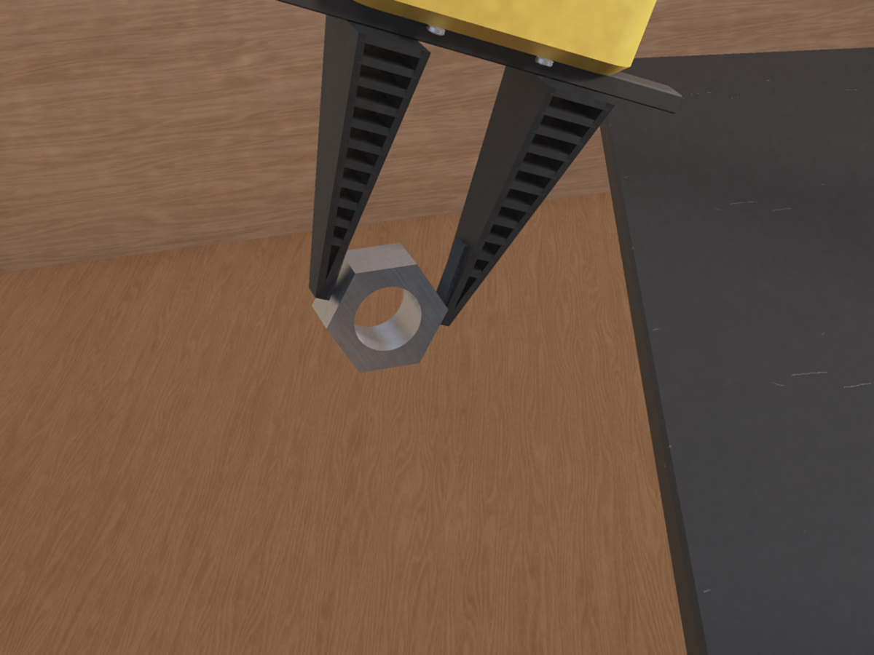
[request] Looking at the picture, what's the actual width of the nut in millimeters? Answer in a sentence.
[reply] The nut is approximately 32 millimetres in width.
